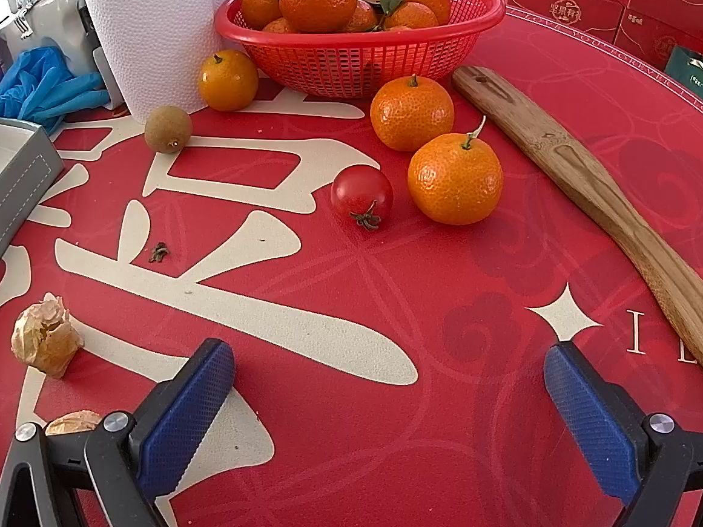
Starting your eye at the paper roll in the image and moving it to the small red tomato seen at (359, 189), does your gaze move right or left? right
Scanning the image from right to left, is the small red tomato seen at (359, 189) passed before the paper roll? yes
